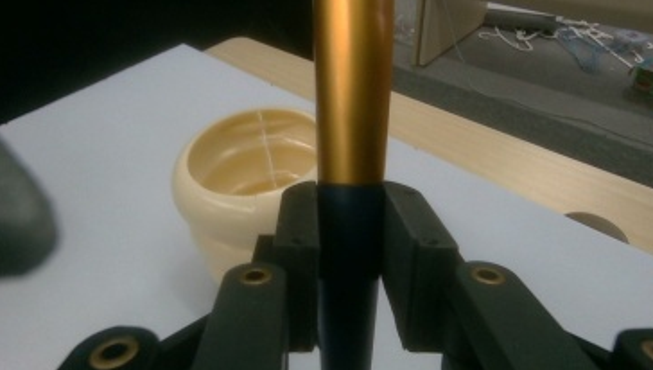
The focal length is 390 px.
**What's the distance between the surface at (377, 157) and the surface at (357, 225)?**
~1.5 cm.

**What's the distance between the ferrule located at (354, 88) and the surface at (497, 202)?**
~27.6 cm.

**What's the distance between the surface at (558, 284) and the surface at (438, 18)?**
~165.1 cm.

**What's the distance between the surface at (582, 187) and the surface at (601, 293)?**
~13.0 cm.

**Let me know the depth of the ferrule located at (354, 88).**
~7.9 cm.

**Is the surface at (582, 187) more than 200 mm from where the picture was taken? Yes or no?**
Yes.

